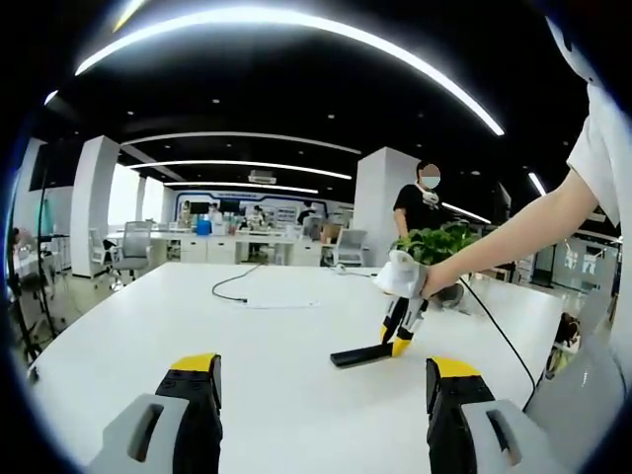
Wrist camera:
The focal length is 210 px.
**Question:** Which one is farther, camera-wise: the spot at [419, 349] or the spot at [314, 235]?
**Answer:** the spot at [314, 235]

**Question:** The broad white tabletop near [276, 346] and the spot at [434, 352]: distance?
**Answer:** roughly 34.0 cm

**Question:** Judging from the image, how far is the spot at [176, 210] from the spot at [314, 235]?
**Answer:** About 398.3 cm apart.

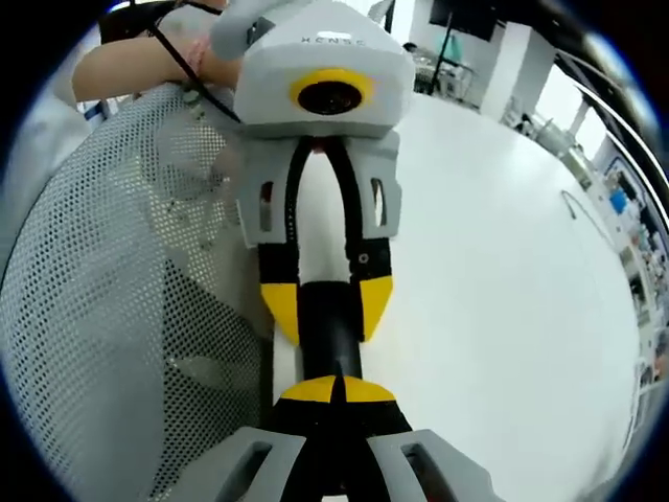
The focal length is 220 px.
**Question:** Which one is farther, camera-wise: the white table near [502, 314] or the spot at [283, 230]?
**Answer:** the white table near [502, 314]

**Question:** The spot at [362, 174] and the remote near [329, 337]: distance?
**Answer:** roughly 9.9 cm

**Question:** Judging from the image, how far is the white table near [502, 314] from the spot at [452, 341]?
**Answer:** About 6.9 cm apart.

